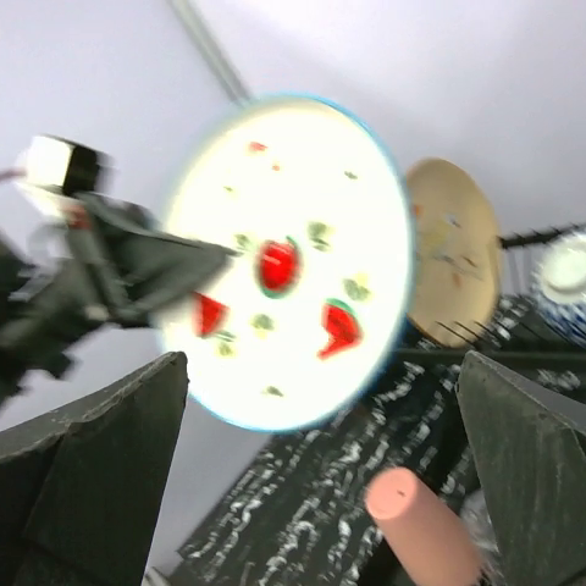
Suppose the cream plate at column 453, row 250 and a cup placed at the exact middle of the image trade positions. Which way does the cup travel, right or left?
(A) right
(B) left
A
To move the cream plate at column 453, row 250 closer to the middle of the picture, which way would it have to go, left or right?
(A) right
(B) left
B
